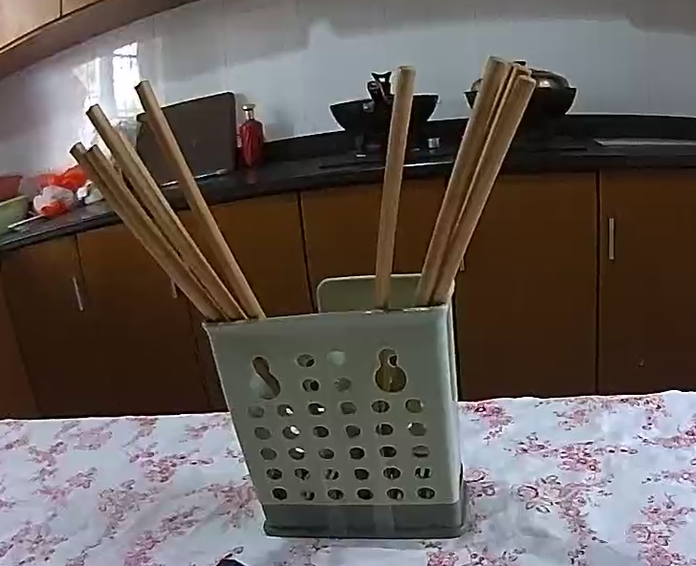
is pixel (435, 53) closer than 0.8 m to the camera
Write 1 for yes and 0 for no. 0
Which is at a greater distance from the camera, pixel (266, 400) or pixel (383, 96)? Pixel (383, 96), I'd say.
Pixel (158, 491) — depth in m? A rough figure will do. It's roughly 0.4 m from the lens.
Find the distance between pixel (278, 308) and the camera. (Unit: m) A rough figure will do. It's roughly 1.6 m from the lens.
